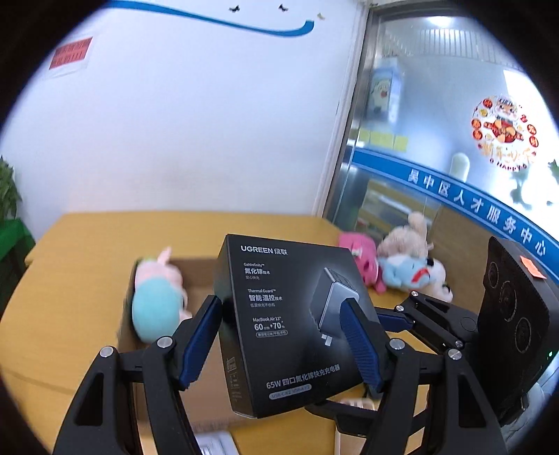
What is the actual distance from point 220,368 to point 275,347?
27.3 cm

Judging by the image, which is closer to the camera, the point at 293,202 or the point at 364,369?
the point at 364,369

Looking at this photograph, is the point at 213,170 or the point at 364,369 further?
the point at 213,170

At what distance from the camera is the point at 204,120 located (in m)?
0.727

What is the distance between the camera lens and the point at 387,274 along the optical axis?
1.994ft

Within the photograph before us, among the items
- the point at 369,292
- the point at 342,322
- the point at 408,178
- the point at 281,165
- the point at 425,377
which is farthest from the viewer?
the point at 281,165

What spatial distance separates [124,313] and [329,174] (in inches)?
42.82

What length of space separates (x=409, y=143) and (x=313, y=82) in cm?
53.0

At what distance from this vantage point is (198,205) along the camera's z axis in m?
0.890

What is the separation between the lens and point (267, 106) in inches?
31.58

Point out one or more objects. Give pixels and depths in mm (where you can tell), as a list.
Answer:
- black charger box (290, 315): 115 mm
- yellow wooden table (80, 245)

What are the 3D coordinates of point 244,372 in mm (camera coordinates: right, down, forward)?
(-17, 63, 89)

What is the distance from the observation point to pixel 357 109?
92.5cm

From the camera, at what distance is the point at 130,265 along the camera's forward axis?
1.527 ft

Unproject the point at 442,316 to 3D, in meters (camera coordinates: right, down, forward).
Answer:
(0.152, 0.070, 0.150)

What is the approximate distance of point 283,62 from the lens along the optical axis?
71.6 centimetres

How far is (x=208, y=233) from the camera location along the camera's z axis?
72.6cm

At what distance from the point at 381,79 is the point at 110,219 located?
1.412m
